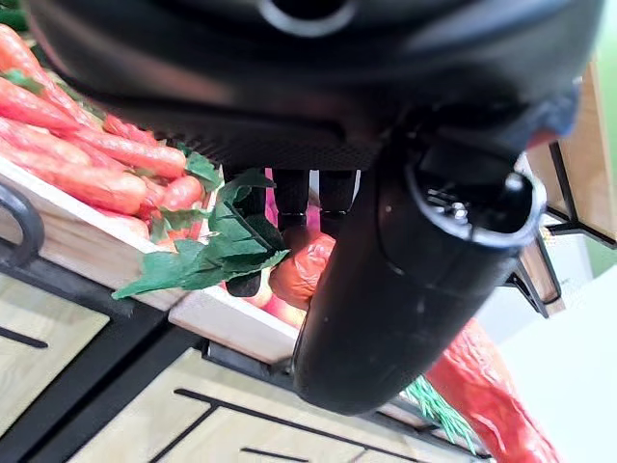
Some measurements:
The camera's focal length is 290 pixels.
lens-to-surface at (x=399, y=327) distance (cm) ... 7
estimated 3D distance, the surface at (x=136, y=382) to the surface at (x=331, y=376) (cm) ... 40
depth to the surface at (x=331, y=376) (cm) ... 8
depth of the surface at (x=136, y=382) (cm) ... 37
